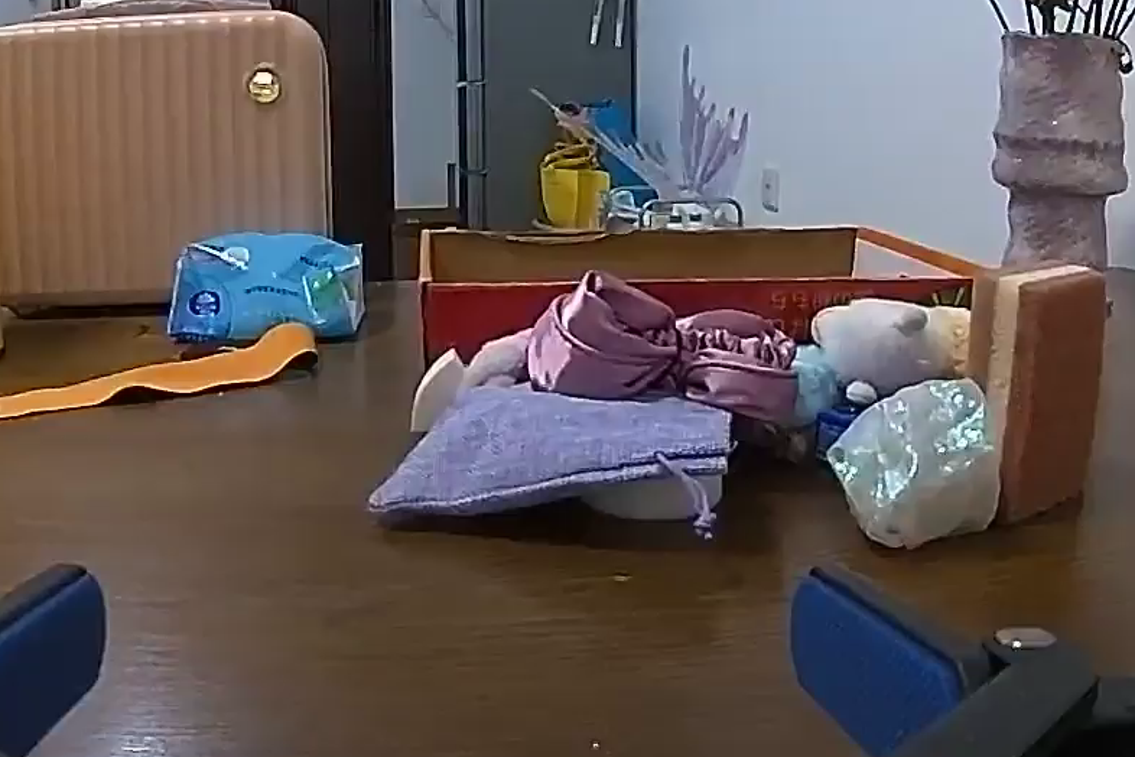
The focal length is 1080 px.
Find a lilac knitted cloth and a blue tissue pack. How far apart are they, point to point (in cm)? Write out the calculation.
Lilac knitted cloth: at (500, 451), depth ≈ 40.7 cm
Blue tissue pack: at (243, 288), depth ≈ 73.5 cm
Gap in the image plane ≈ 17.6 cm
Depth gap = 73.5 − 40.7 = 32.8 cm
Straight-line distance = √(gap in the image plane² + depth gap²) = √(17.6² + 32.8²) = 37.2 cm
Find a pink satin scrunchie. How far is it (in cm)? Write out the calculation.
Position in the image: (604, 340)
Edge pixels: (534, 327), (792, 361)
Span in the image = √((792 − 534)² + (361 − 327)²) = 260 px
True span ≈ 11.5 cm
Distance = focal length × true span ÷ span in the image = 1080 × 11.5 ÷ 260 = 47.8 cm
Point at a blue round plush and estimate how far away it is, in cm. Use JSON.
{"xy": [820, 398], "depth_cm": 47.9}
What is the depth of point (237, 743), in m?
0.265
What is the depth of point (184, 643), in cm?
32.0
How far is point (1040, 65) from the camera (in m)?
0.865
